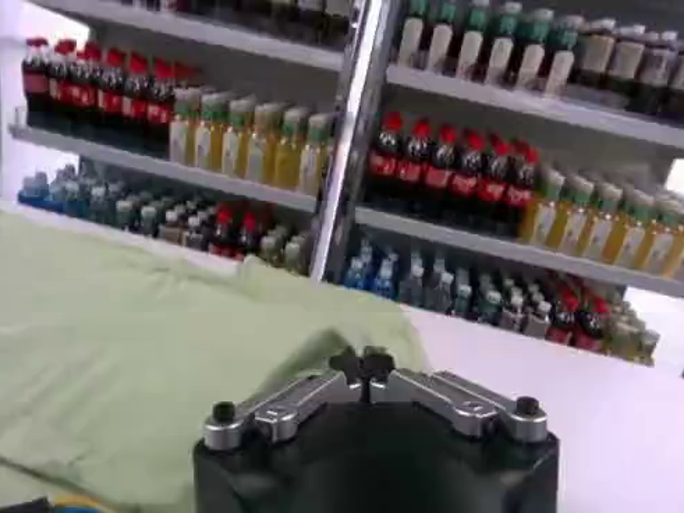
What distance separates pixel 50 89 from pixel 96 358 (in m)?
1.220

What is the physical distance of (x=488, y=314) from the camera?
1.218 meters

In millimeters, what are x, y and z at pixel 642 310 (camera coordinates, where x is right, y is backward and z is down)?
(1093, -1641, 195)

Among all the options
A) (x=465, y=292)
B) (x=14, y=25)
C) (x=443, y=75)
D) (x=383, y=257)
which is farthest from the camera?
(x=14, y=25)

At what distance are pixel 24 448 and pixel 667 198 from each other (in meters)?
1.396

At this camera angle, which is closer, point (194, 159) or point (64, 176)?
point (194, 159)

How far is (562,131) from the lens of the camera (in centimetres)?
138.9

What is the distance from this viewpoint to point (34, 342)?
1.079 feet

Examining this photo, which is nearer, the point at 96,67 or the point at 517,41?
the point at 517,41

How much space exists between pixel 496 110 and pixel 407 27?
416mm

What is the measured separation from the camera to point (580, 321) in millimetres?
1222

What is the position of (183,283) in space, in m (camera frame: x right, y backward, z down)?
(-0.157, -0.459, 0.027)

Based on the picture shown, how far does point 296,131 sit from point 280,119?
0.081 m

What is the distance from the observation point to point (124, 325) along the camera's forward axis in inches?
14.70

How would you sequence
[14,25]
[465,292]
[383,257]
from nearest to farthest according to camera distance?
[465,292] < [383,257] < [14,25]

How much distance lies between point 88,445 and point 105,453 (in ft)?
0.038

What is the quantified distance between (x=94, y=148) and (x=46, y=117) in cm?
19.2

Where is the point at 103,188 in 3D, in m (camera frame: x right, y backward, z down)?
(-0.689, -1.345, -0.195)

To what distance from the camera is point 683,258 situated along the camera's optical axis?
1133 millimetres

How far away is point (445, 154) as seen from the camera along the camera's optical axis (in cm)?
116.7

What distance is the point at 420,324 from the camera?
49.1 cm

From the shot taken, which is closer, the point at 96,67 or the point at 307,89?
the point at 96,67

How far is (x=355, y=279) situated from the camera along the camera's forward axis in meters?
1.256
